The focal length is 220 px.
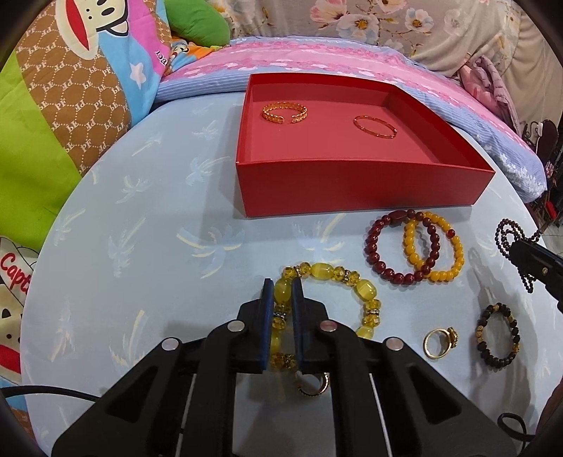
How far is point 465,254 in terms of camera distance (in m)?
0.14

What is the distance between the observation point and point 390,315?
0.11 m

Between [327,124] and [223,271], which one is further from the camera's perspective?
[327,124]

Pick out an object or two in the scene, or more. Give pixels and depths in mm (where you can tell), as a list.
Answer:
- black-and-gold bead bracelet (498,337)
- dark red bracelet (378,256)
- yellow bead bracelet (364,291)
- blue palm-print tablecloth (140,246): 142 mm
- gold cuff (285,113): 264 mm
- gold ring (438,342)

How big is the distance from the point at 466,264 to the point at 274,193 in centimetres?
16.9

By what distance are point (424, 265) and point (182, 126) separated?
32.4 cm

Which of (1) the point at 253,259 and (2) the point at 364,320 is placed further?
(1) the point at 253,259

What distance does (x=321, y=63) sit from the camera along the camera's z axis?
388mm

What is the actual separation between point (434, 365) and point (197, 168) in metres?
0.25

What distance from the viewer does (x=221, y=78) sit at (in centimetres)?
31.5

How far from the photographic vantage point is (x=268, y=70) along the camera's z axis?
1.053 ft

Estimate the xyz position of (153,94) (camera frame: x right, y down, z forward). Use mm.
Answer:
(-252, -264, 309)

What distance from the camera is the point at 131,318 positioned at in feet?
0.36

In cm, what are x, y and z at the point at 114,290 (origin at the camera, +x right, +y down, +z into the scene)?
(-12.2, 4.5, 11.9)

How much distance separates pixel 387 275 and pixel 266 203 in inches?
3.70

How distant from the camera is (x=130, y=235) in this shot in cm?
14.8

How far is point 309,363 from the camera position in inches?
2.53

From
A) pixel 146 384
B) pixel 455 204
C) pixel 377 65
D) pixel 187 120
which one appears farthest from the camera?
pixel 377 65
